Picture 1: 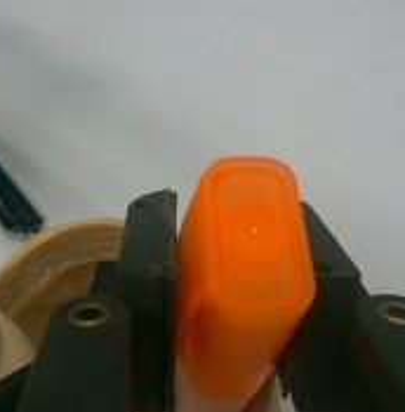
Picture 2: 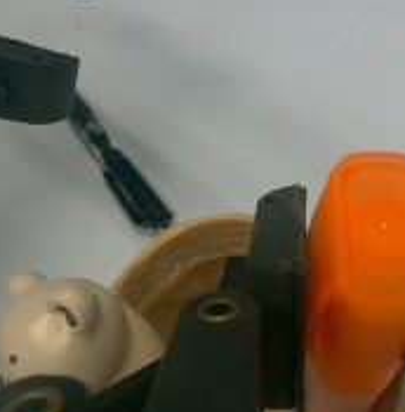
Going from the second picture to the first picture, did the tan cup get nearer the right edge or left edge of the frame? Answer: left edge
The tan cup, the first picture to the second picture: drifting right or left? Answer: right
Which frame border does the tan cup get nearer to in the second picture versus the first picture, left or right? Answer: right
